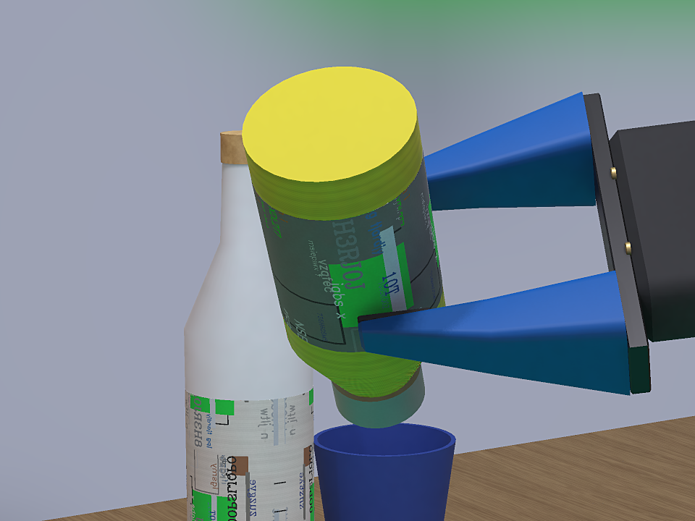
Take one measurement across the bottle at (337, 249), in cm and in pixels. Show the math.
True size ≈ 5.0 cm
Opposite edges: (270, 261), (434, 234)
Apparent size = √((434 − 270)² + (261 − 234)²) = 166 px
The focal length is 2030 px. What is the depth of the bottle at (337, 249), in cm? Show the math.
Distance from the camera = focal length × true size ÷ apparent size = 2030 × 5.0 ÷ 166 = 61.1 cm
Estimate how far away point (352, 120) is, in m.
0.59
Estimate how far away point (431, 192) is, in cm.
64.9
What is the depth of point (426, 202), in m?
0.60
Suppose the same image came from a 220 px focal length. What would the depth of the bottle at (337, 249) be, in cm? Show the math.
Distance from the camera = focal length × true size ÷ apparent size = 220 × 5.0 ÷ 166 = 6.6 cm
